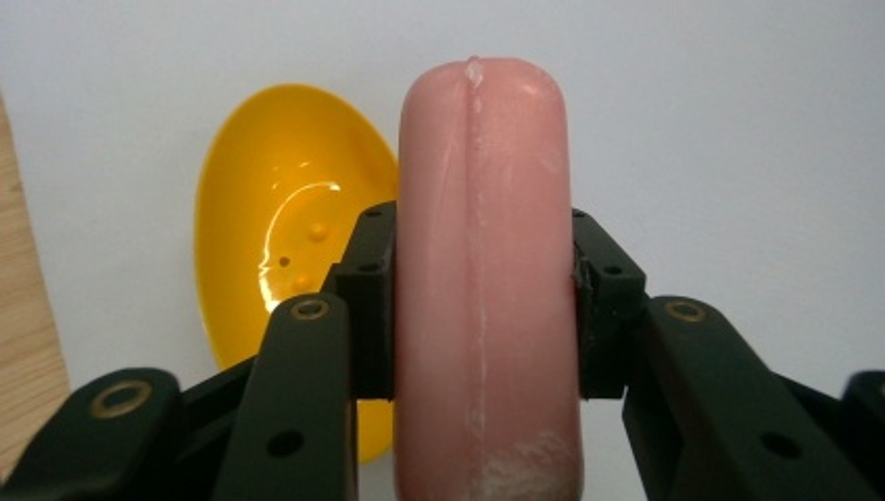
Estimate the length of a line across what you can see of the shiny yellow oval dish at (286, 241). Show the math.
Actual span ~ 8.1 cm
Edges: (198, 295), (352, 108)
Span in the image = sqrt((352 - 198)**2 + (295 - 108)**2) = 242 px
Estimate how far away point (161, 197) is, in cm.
20.3
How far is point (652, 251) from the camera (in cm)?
21.4
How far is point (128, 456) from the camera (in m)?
0.049
